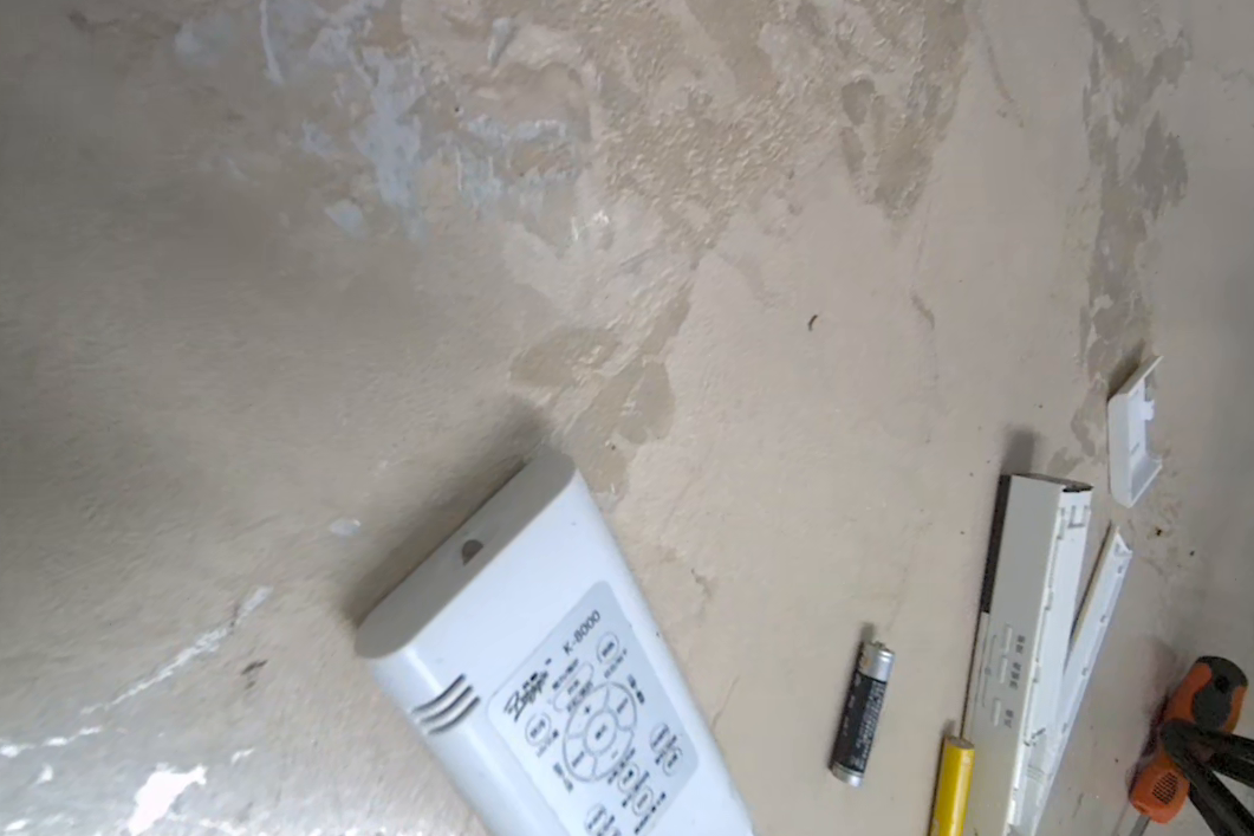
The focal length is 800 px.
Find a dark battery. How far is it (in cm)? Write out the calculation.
Position in the image: (862, 715)
Opposite edges: (843, 780), (879, 643)
Apparent size = √((879 − 843)² + (780 − 643)²) = 142 px
Actual size ≈ 4.3 cm
Distance from the camera = focal length × actual size / apparent size = 800 × 4.3 / 142 = 24.2 cm
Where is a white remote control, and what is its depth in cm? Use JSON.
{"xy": [551, 721], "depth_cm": 16.3}
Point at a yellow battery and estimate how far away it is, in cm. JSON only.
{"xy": [950, 798], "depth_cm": 30.4}
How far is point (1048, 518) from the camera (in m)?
0.290
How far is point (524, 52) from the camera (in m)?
0.158
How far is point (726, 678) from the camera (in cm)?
22.2
